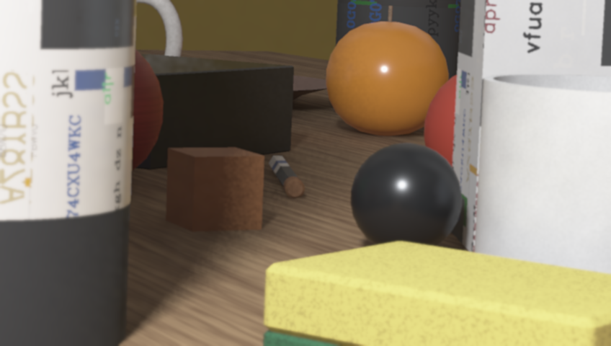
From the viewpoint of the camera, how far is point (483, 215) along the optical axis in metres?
0.60

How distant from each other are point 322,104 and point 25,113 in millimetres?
897

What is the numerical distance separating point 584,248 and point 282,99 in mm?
486

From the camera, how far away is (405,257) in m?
0.55

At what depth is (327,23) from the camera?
518.3cm

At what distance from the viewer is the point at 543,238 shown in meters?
0.58

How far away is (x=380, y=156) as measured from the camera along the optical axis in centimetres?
70.0

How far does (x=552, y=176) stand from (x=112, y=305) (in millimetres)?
145

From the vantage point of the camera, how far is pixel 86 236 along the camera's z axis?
0.51 metres

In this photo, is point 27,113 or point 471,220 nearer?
point 27,113

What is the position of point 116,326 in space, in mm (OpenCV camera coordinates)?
(-54, 44, 527)

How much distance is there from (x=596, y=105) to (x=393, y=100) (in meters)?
0.57

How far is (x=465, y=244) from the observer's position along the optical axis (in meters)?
0.73

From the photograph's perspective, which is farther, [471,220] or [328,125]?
[328,125]

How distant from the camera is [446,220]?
69.7cm

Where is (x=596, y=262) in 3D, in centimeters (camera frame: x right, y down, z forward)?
(9.0, 2.8, 57.0)

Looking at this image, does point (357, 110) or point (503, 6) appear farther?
point (357, 110)

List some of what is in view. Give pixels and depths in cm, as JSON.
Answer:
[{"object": "ball", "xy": [406, 195], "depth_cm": 68.9}]
